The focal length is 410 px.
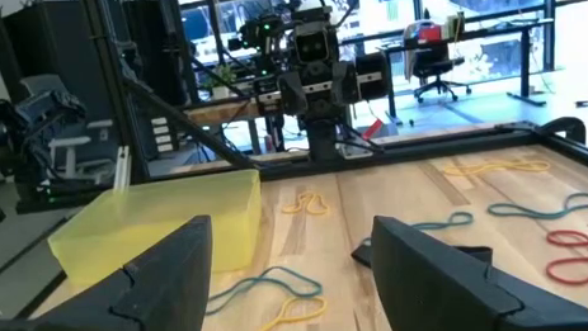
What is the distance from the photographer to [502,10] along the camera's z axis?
12.770 ft

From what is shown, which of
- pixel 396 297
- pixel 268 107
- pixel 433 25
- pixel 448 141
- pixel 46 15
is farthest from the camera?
pixel 433 25

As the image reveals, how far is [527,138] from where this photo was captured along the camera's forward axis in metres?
0.760

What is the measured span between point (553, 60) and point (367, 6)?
1752 mm

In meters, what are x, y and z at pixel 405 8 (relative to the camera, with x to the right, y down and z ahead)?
(1.021, -1.454, 3.919)

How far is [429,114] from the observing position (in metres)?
3.784

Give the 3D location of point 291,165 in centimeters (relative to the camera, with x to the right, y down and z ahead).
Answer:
(-0.7, 0.0, 78.7)

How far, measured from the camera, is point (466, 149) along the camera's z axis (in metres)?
0.770

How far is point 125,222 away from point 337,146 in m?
0.411

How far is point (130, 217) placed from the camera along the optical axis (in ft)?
2.212

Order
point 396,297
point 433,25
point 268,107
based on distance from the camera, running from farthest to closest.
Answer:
1. point 433,25
2. point 268,107
3. point 396,297

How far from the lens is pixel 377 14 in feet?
12.910

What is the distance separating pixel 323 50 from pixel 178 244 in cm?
53.3

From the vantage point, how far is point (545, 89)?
394.2cm

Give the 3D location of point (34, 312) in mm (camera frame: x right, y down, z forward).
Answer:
(-303, 173, 456)

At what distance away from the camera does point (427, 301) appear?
0.264 ft

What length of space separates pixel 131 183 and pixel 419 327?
0.766 m

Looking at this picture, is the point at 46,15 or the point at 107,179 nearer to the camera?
the point at 107,179

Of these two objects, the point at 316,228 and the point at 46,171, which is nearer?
the point at 316,228

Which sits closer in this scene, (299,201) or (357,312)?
(357,312)

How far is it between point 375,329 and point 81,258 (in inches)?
13.86

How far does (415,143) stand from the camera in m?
0.823

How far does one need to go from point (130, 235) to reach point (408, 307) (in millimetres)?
439
